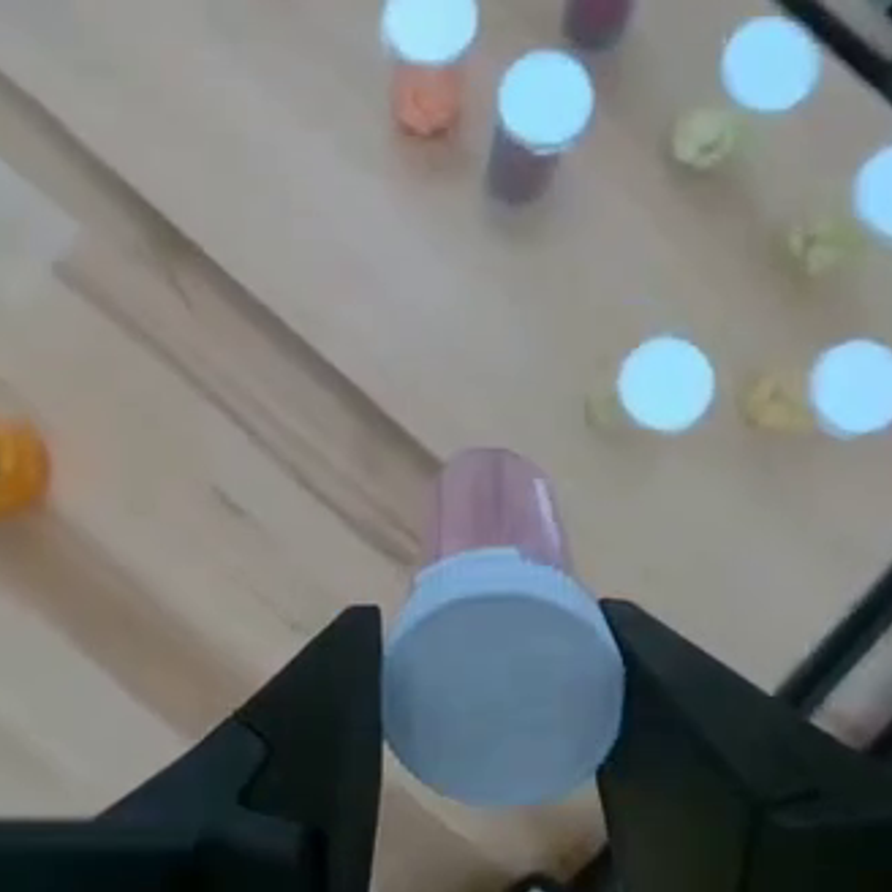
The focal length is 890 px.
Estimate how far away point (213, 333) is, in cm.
35.7
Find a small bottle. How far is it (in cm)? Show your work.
Position in the image: (501, 654)
Endpoints: (392, 626), (605, 626)
Apparent size = 605 - 392 = 213 px
True size ≈ 2.1 cm
Depth = focal length · true size / apparent size = 890 · 2.1 / 213 = 8.8 cm
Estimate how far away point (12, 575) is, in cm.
36.1
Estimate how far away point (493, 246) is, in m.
0.309
